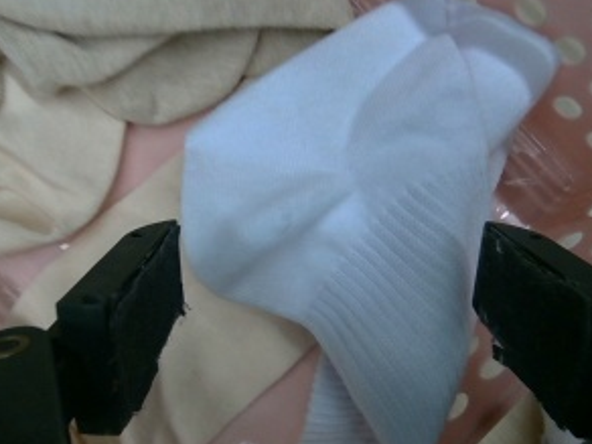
Query: distance from camera to point x=74, y=268? Reply in plain English.
Result: Point x=74, y=268 sits about 0.142m away.
Query: distance from camera to point x=394, y=163? Reply in plain English.
Result: Point x=394, y=163 sits about 0.115m away.
Query: distance from camera to point x=560, y=284? Reply in plain English.
Result: Point x=560, y=284 sits about 0.070m away.
Query: distance from camera to point x=203, y=55? Reply in plain English.
Result: Point x=203, y=55 sits about 0.138m away.
Query: distance from camera to point x=163, y=92? Reply in plain English.
Result: Point x=163, y=92 sits about 0.141m away.
Query: distance from camera to point x=226, y=378? Reply in plain English.
Result: Point x=226, y=378 sits about 0.147m away.
Query: From the camera, how far is point x=278, y=376? Reply in plain English.
Result: Estimated at 0.148m.
